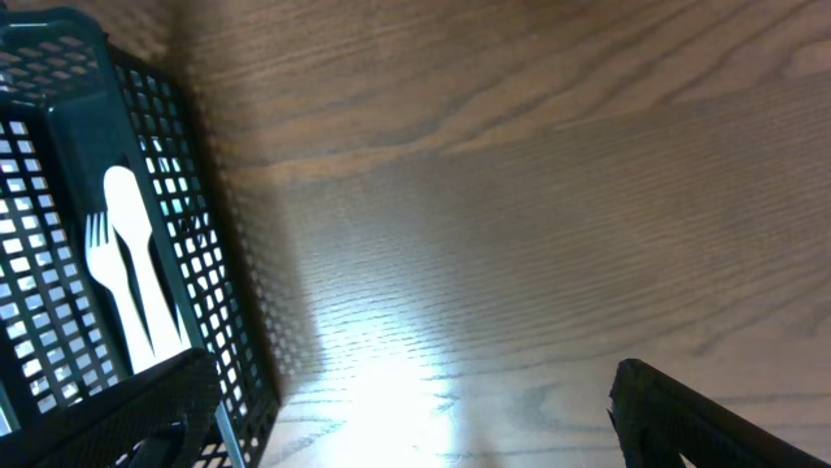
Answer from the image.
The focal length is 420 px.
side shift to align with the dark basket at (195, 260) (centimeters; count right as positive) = -13
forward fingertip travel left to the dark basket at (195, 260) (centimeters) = 15
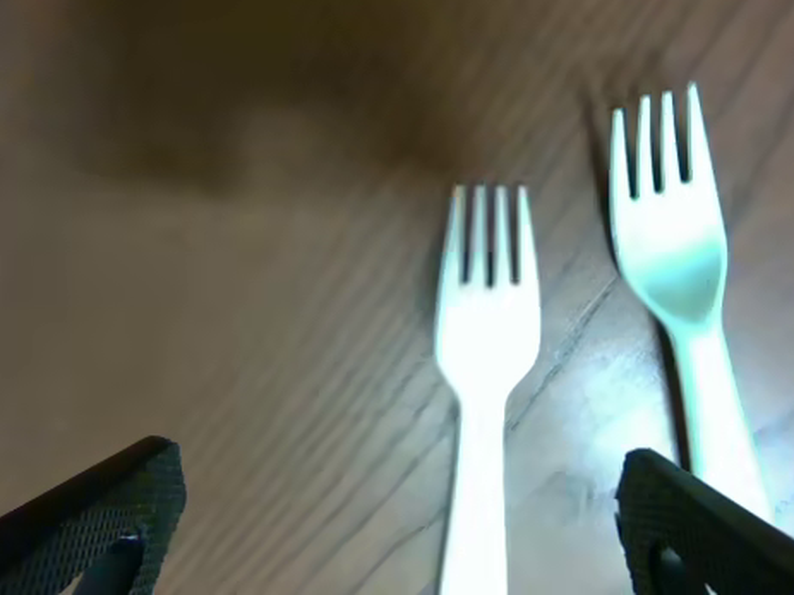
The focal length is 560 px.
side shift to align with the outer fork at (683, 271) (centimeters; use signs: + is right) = +7
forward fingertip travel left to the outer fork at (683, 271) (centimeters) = 6
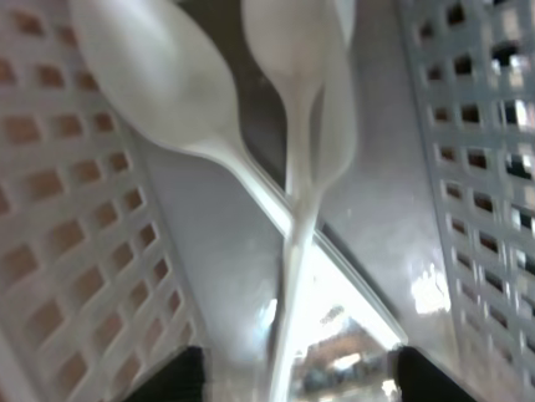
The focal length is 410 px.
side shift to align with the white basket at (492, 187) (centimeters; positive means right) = +6
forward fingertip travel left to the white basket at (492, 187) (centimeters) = 4
